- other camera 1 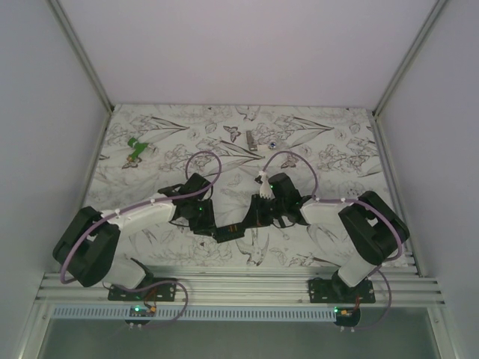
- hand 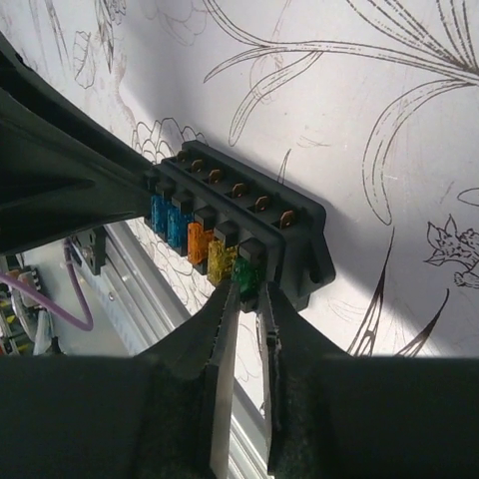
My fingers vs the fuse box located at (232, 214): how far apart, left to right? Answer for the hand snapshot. left 3 mm
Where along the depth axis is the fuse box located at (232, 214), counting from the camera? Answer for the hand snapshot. 156 mm
